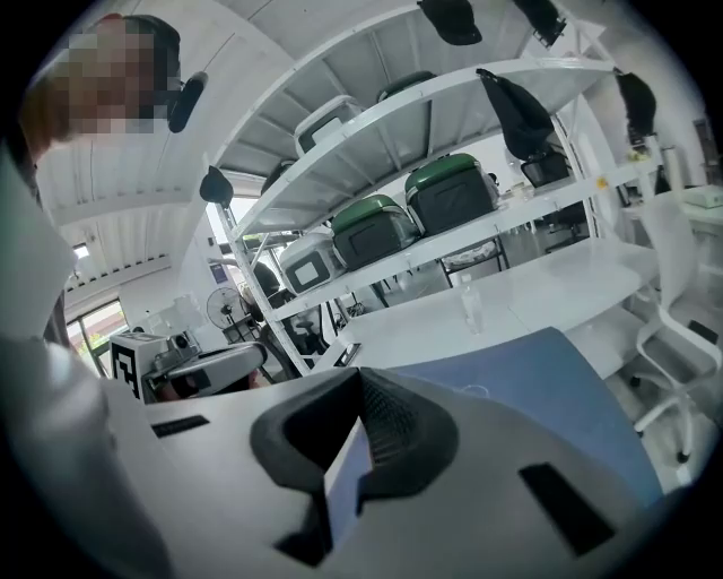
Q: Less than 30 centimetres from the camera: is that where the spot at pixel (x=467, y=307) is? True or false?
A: false
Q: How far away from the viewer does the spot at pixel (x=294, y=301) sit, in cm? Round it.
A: 66 centimetres
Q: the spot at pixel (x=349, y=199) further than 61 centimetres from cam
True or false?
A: true
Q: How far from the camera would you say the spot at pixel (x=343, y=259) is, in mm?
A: 683 millimetres
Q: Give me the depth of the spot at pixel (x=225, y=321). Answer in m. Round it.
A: 2.89 metres
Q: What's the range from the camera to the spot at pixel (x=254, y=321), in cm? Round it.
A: 354 centimetres
